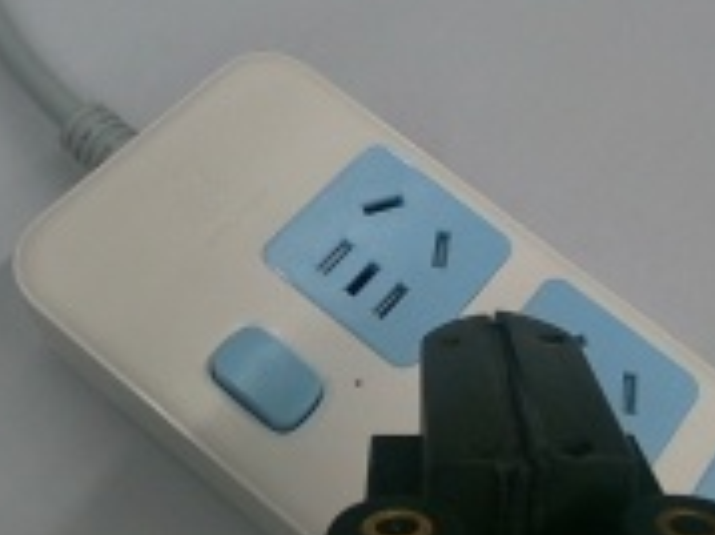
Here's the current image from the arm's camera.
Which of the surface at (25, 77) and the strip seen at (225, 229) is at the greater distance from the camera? The surface at (25, 77)
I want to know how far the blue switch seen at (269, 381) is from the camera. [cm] 14.3 centimetres
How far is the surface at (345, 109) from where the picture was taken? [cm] 17.1 centimetres
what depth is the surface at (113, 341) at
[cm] 14.6 centimetres
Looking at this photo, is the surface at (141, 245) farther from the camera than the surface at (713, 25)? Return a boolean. False
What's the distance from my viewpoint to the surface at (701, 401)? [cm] 15.1 centimetres
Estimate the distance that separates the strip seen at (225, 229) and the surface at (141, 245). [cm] 1.5 centimetres
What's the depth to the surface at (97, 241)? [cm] 15.4 centimetres
